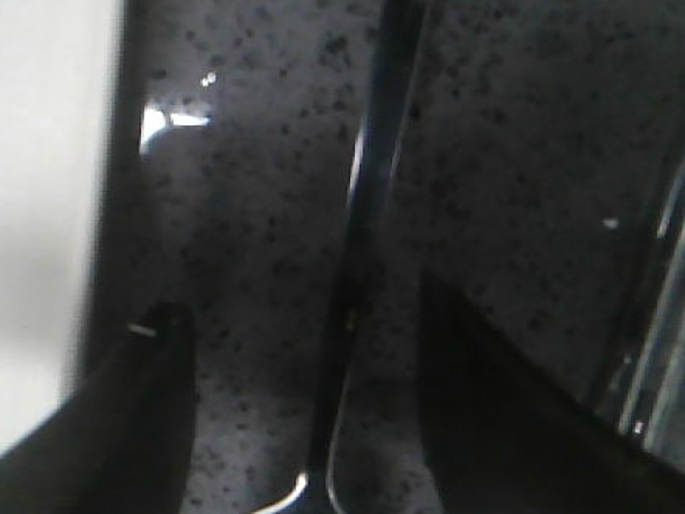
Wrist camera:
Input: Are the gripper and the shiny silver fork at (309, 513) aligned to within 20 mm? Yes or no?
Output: No
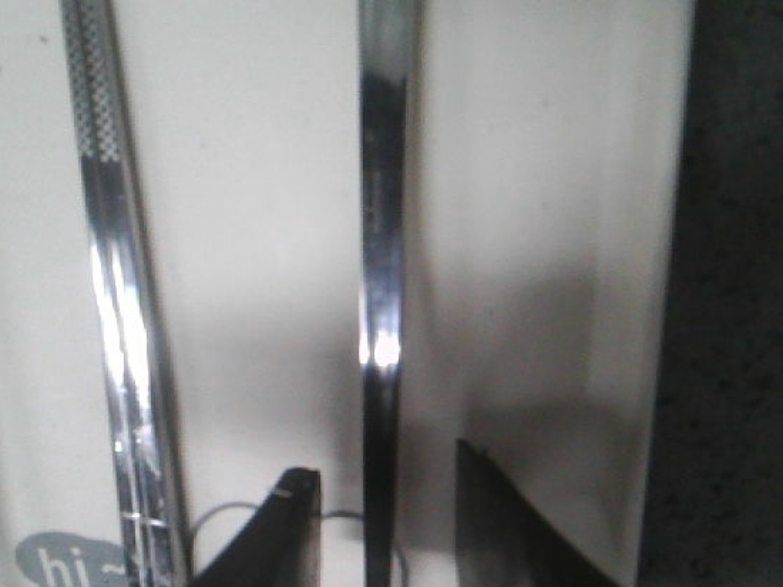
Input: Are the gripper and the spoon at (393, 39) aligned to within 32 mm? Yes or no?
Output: No
